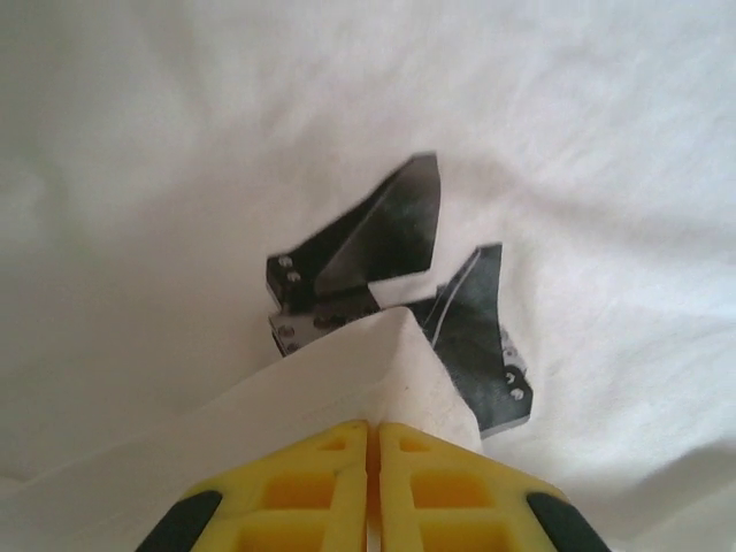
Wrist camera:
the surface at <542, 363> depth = 122 millimetres
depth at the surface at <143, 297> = 118 millimetres
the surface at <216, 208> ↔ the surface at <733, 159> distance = 141 millimetres
